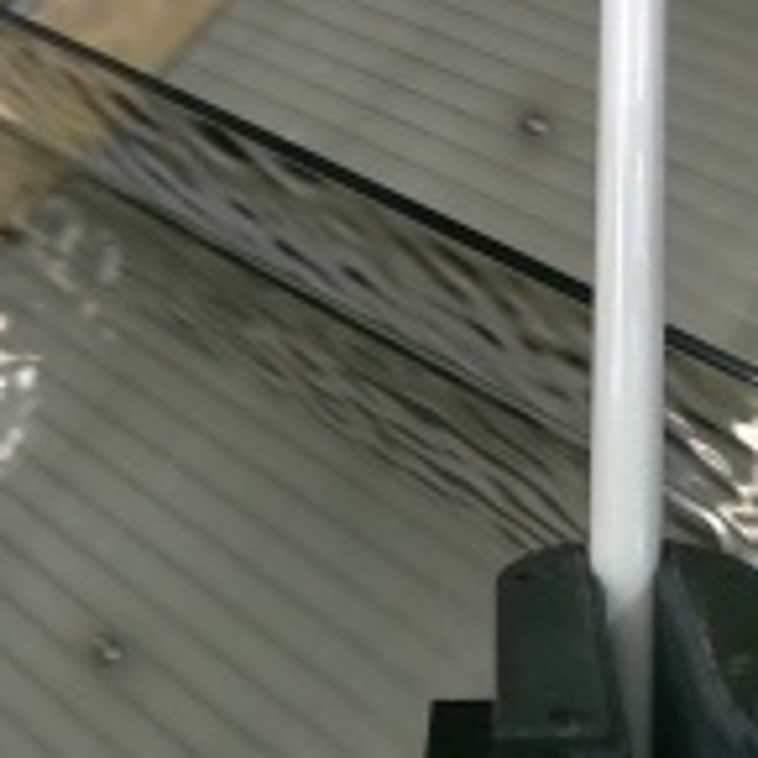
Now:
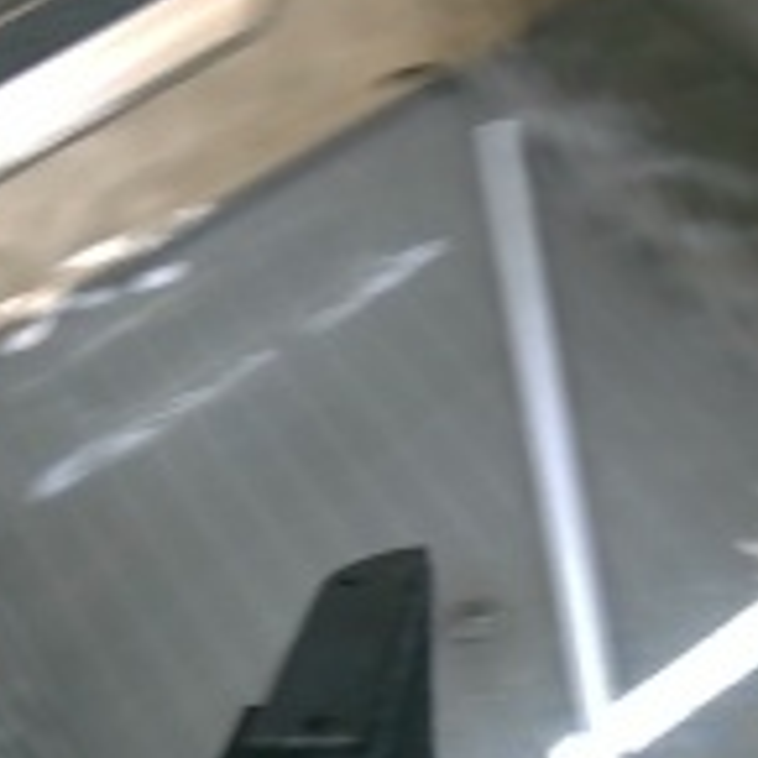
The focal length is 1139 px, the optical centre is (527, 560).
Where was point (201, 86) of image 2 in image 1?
out of view
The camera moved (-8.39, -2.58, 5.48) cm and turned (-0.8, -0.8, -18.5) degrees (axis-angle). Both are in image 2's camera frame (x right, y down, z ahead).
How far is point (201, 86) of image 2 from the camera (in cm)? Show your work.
In image 1: out of view, so can't triangulate
Estimated depth ≈ 24.4 cm
